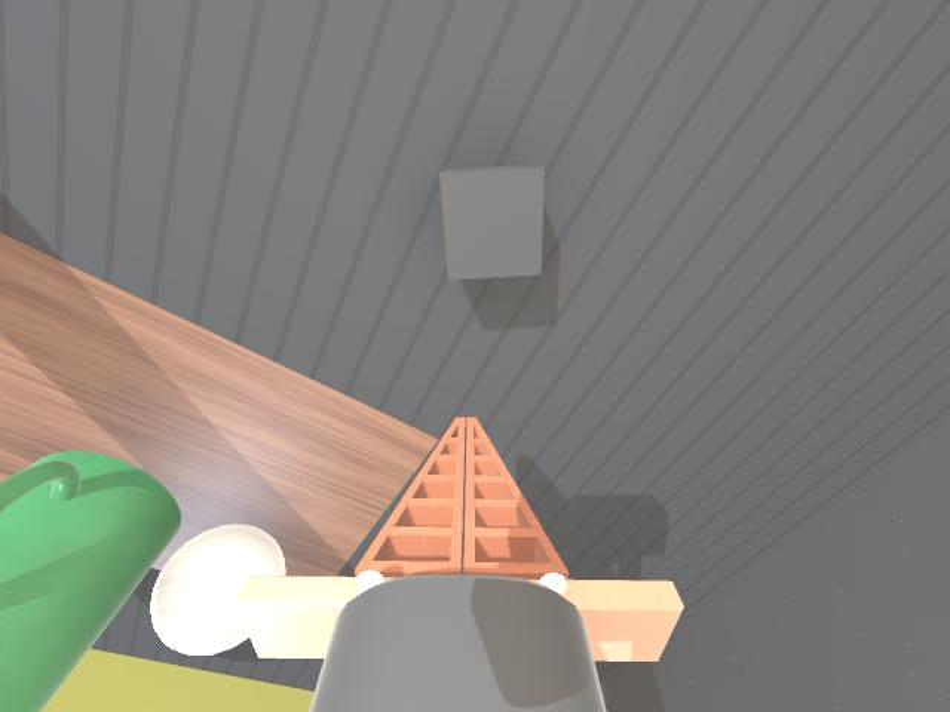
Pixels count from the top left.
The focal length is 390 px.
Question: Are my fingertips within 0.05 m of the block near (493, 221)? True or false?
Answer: false

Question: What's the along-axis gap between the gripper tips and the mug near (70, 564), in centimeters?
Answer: 0.7

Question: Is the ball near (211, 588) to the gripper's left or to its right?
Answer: left

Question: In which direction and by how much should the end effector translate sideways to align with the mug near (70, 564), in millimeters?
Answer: 190 to the left

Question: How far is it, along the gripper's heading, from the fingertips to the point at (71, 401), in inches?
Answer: 2.4

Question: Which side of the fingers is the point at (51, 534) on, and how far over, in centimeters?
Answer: 20.0 to the left

